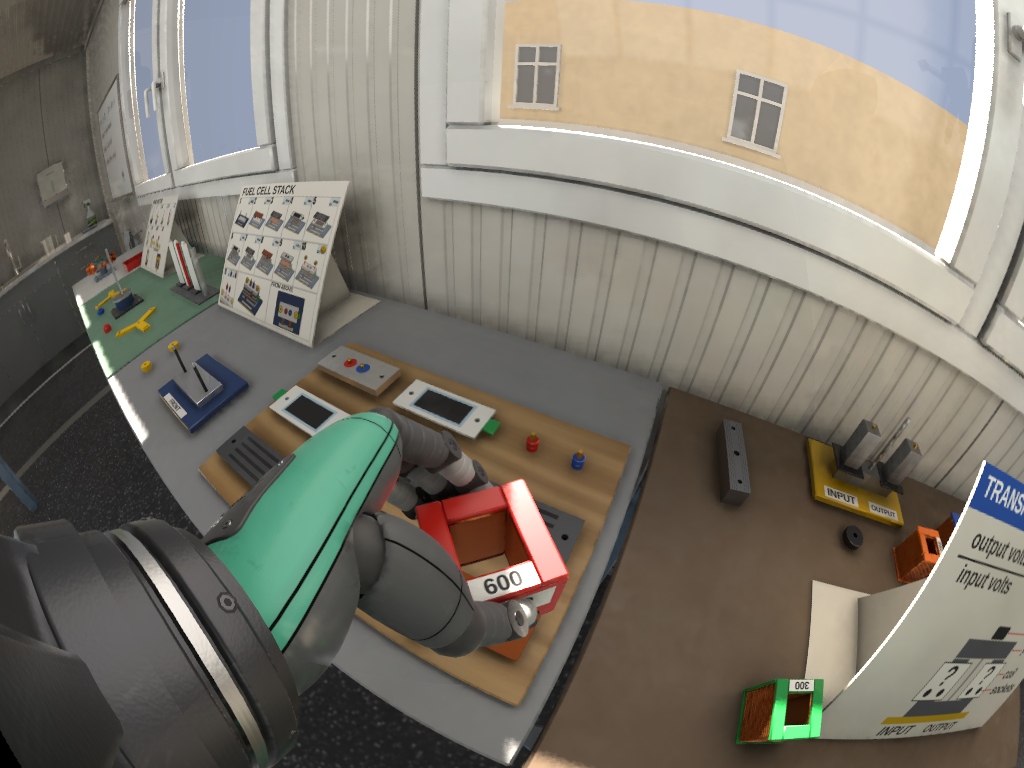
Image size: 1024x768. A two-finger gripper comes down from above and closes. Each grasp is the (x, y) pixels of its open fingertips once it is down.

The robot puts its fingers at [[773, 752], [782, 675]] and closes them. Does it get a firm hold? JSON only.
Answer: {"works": true}

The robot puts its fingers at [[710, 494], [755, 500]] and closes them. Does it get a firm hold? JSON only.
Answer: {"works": false, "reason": "off_balance"}

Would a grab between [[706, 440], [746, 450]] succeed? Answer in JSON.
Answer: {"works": true}

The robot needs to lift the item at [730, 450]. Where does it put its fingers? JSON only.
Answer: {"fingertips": [[707, 470], [750, 476]]}

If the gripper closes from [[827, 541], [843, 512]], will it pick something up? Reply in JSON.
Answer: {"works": false, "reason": "misses"}

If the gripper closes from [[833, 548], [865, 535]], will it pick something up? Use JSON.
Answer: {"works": true}

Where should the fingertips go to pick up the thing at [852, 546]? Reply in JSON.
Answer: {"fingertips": [[839, 525], [859, 556]]}

